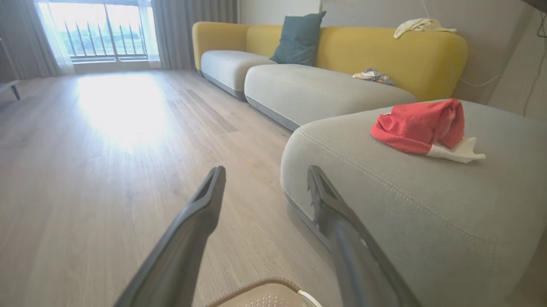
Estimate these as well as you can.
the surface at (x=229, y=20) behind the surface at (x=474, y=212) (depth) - 3.05 m
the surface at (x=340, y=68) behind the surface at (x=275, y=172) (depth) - 0.59 m
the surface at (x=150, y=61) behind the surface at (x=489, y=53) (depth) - 1.96 m
